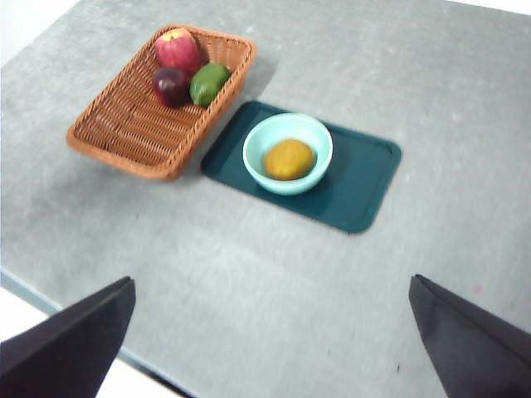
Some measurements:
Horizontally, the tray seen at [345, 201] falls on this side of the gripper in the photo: right
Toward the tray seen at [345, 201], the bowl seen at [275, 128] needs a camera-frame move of 0.10 m right, 0.10 m down and 0.02 m back.
